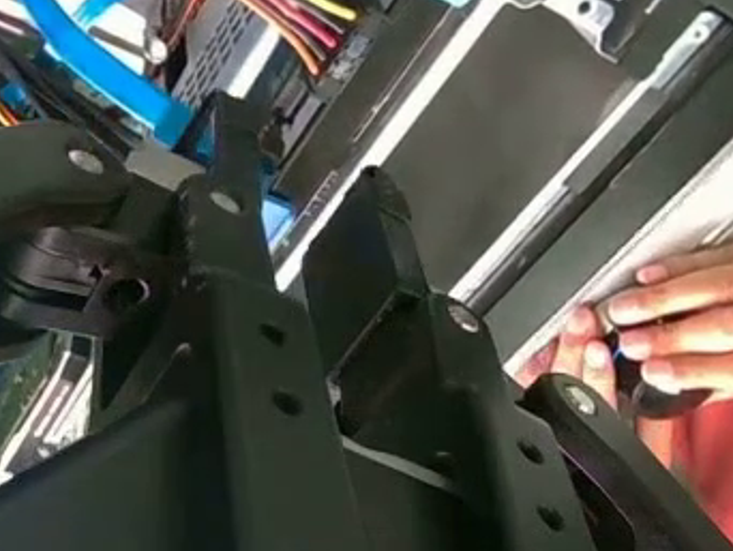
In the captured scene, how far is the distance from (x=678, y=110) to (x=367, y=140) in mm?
73

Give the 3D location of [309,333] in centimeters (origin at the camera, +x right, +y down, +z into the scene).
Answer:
(-0.7, 0.6, 9.6)

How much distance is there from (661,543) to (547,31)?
192 millimetres

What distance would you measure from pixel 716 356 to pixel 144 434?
0.443 metres

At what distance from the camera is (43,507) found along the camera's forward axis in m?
0.067

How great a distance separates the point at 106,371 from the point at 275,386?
0.111 feet

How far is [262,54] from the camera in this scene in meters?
0.203

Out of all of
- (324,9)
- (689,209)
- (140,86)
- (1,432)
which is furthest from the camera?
(689,209)

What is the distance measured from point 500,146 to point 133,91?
5.41 inches

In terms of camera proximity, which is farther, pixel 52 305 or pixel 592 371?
pixel 592 371

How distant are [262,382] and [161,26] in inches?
8.77

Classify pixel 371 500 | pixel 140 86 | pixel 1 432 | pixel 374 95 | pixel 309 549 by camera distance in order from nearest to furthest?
pixel 309 549
pixel 371 500
pixel 140 86
pixel 374 95
pixel 1 432

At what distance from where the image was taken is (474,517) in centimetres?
9.2

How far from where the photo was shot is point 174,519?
73 mm

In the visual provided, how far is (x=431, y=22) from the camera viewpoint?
0.661ft

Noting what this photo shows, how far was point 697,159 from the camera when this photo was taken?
0.718ft

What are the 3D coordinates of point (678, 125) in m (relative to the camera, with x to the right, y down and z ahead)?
(0.073, -0.036, 0.211)

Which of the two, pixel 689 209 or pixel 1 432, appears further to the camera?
pixel 689 209

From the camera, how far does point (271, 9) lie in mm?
186

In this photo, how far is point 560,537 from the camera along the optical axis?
8.9 centimetres

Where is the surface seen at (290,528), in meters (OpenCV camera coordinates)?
(-0.006, 0.020, 0.070)

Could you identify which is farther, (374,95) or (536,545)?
(374,95)

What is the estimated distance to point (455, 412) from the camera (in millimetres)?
107
